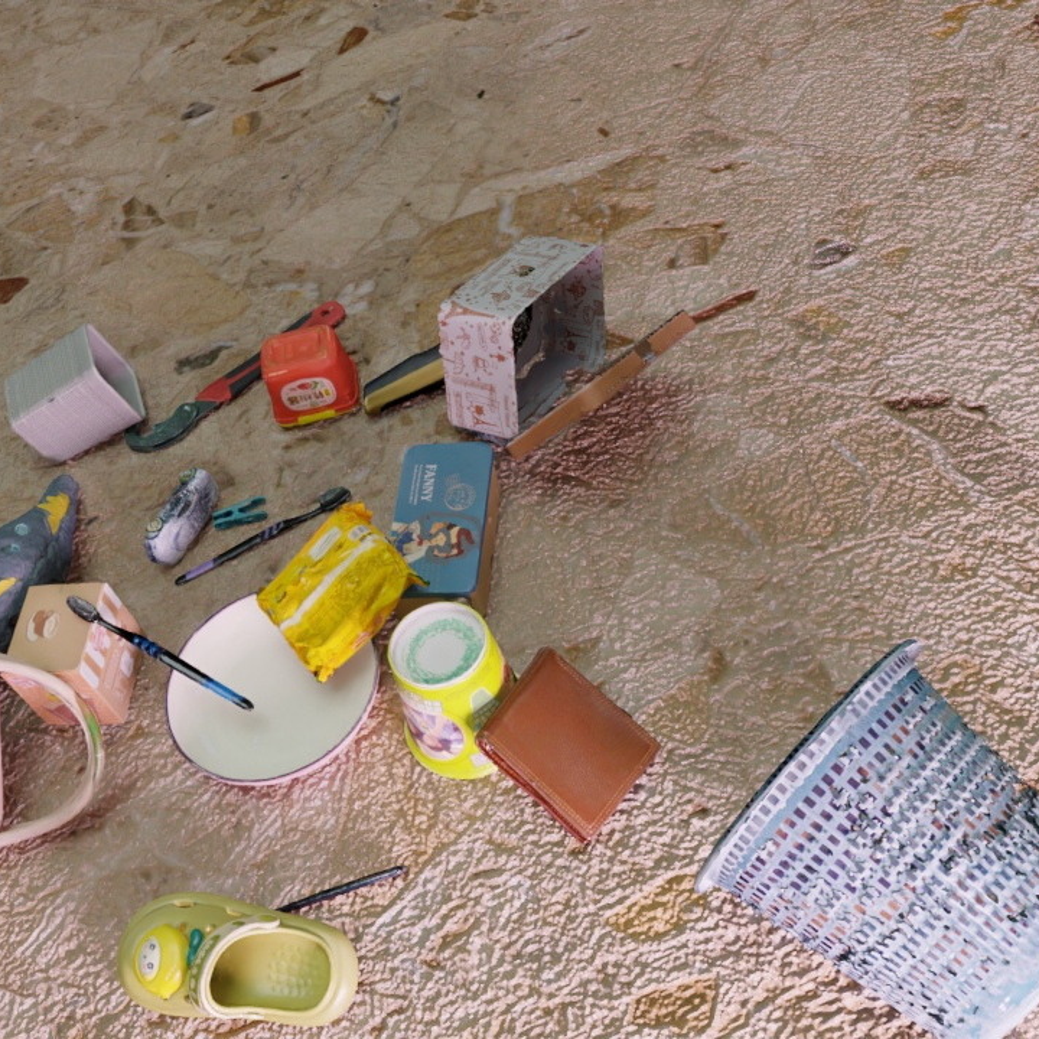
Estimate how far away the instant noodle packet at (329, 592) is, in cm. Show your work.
Edges: (287, 642), (388, 540)
Physical size across the view ≈ 12.2 cm
Size in pixels = √((388 − 287)² + (642 − 540)²) = 144 px
Focal length ≈ 1320 px
Depth = focal length × physical size ÷ size in pixels = 1320 × 12.2 ÷ 144 = 111.8 cm
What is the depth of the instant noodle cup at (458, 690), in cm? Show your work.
Edges: (435, 602), (475, 778)
Physical size across the view ≈ 14.5 cm
Size in pixels = √((475 − 435)² + (778 − 602)²) = 180 px
Depth = focal length × physical size ÷ size in pixels = 1320 × 14.5 ÷ 180 = 106.3 cm
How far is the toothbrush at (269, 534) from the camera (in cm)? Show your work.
Edges: (181, 584), (348, 489)
Physical size across the view ≈ 18.3 cm
Size in pixels = √((348 − 181)² + (584 − 489)²) = 192 px
Depth = focal length × physical size ÷ size in pixels = 1320 × 18.3 ÷ 192 = 125.8 cm
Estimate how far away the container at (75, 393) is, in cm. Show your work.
Edges: (18, 436), (125, 360)
Physical size across the view ≈ 13.7 cm
Size in pixels = √((125 − 18)² + (436 − 360)²) = 131 px
Depth = focal length × physical size ÷ size in pixels = 1320 × 13.7 ÷ 131 = 138.0 cm
